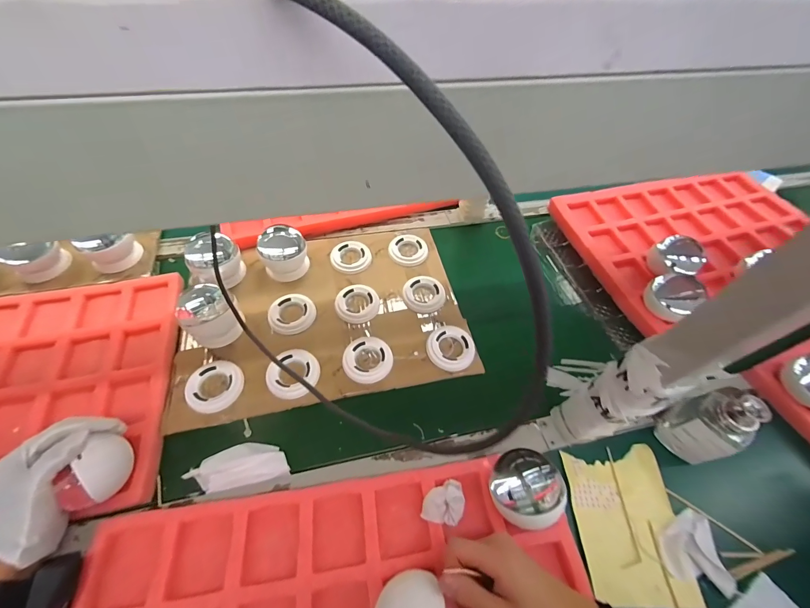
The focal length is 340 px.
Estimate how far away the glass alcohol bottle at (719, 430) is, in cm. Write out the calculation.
Opposite edges: (659, 441), (769, 407)
Real span ≈ 14.3 cm
Span in the image = √((769 − 659)² + (441 − 407)²) = 115 px
Distance from the camera = focal length × real span ÷ span in the image = 340 × 14.3 ÷ 115 = 42.3 cm
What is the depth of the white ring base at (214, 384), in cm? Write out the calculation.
Opposite edges: (184, 387), (243, 387)
Real span ≈ 8.1 cm
Span in the image = 243 − 184 = 59 px
Distance from the camera = focal length × real span ÷ span in the image = 340 × 8.1 ÷ 59 = 46.7 cm
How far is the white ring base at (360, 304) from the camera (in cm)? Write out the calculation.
Opposite edges: (334, 304), (380, 304)
Real span ≈ 7.5 cm
Span in the image = 380 − 334 = 46 px
Distance from the camera = focal length × real span ÷ span in the image = 340 × 7.5 ÷ 46 = 55.4 cm
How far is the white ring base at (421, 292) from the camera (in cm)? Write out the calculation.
Opposite edges: (402, 295), (446, 295)
Real span ≈ 7.5 cm
Span in the image = 446 − 402 = 44 px
Distance from the camera = focal length × real span ÷ span in the image = 340 × 7.5 ÷ 44 = 58.0 cm
